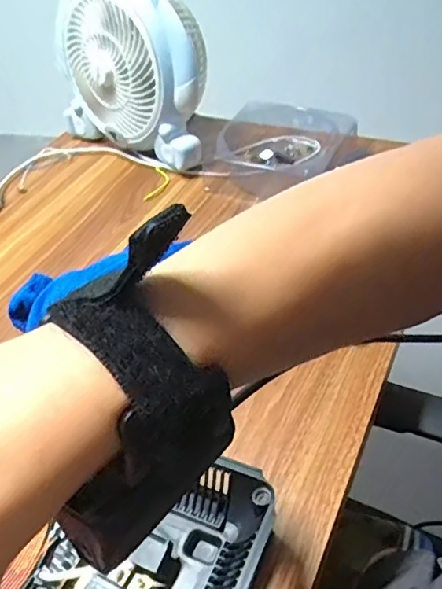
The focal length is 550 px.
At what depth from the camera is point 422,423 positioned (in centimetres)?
57.3

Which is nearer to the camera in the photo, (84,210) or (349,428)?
(349,428)

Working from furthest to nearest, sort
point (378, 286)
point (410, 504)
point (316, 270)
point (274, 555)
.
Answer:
point (410, 504) → point (274, 555) → point (378, 286) → point (316, 270)

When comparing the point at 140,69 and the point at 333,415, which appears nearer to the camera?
the point at 333,415

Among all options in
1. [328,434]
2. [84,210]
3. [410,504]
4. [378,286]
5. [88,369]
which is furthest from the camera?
[84,210]

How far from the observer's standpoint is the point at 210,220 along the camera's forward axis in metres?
0.71

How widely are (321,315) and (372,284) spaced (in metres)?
0.02

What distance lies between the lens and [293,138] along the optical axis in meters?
0.81

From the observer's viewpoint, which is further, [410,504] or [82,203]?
[82,203]

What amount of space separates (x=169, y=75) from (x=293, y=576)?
1.983ft

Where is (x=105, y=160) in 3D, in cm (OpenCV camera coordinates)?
(-17.2, -20.0, 83.1)

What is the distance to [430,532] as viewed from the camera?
0.66 m

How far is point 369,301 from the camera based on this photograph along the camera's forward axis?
0.682ft

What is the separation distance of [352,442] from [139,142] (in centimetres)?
55.5

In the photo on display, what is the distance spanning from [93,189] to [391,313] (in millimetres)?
613

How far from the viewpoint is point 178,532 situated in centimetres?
38.6

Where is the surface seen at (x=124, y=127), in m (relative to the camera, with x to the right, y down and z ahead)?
(-0.140, -0.244, 0.812)

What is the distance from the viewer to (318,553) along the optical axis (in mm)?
383

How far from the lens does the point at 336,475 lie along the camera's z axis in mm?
423

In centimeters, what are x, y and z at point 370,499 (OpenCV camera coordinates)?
(18.5, 25.4, 67.7)

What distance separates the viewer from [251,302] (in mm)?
169

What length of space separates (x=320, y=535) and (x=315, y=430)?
3.52 inches

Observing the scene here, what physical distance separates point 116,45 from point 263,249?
2.200ft
